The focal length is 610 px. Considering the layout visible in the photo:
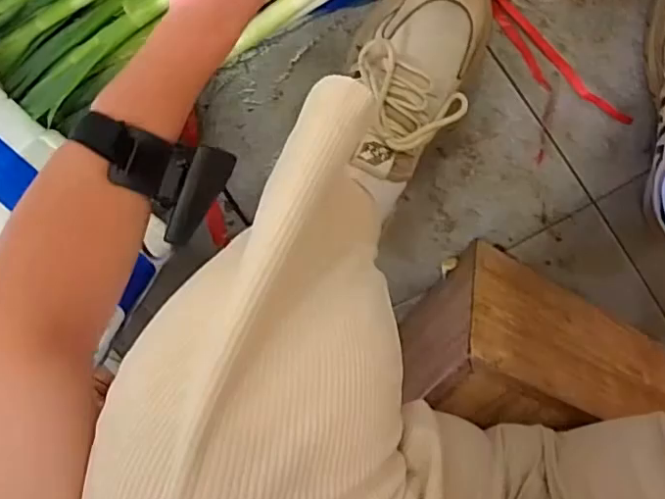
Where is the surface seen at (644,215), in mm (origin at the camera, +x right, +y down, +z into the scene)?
(333, -28, 586)

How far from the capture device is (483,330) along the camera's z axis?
0.54 metres

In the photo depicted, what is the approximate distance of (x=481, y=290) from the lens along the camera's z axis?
0.59 meters

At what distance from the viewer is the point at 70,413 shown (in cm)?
27.2

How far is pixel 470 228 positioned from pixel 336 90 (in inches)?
13.19

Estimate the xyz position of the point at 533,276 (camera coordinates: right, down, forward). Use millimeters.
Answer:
(222, 34, 651)

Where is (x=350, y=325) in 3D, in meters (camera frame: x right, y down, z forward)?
(0.009, 0.041, 0.320)

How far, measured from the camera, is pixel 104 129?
1.117 ft

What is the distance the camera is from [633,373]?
1.979ft

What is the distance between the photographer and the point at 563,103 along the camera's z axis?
54.2cm

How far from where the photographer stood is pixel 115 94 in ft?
1.15

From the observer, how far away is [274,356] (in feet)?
0.88

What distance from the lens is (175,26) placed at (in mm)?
356
